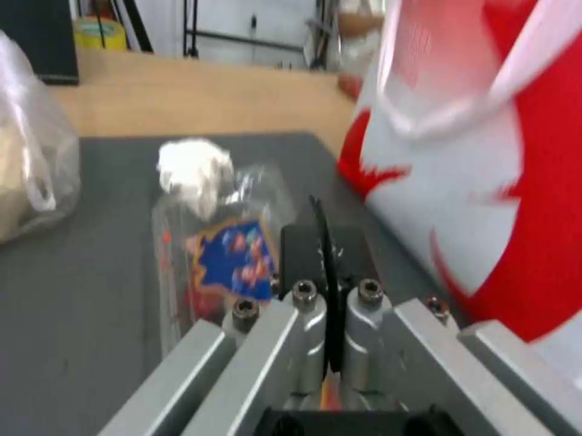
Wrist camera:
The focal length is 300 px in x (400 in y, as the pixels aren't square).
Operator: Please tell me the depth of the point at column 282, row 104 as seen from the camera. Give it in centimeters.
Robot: 53.6 cm.
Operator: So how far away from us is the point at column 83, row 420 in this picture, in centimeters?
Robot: About 16.0 cm.
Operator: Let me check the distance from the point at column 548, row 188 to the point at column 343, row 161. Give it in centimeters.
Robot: Somewhere around 23.6 cm.
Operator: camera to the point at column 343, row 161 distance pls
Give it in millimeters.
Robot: About 398 mm from the camera.
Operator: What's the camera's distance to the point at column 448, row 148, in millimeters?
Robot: Looks like 241 mm.
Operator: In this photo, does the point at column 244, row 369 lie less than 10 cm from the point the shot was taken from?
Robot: Yes
